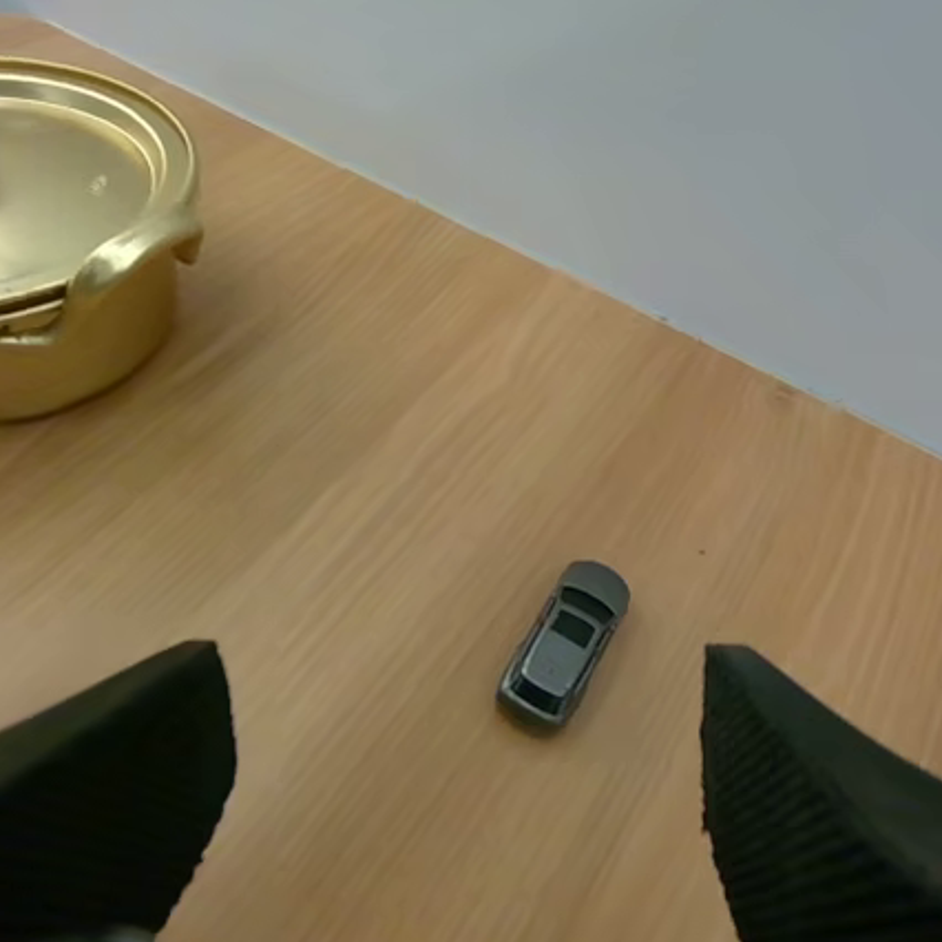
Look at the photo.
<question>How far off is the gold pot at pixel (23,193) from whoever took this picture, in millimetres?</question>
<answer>about 311 mm</answer>
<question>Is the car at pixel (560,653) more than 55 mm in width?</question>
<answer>no</answer>
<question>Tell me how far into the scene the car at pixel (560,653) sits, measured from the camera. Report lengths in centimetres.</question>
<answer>about 28.5 cm</answer>
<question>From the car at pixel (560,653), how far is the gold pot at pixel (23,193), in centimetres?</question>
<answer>about 25.6 cm</answer>
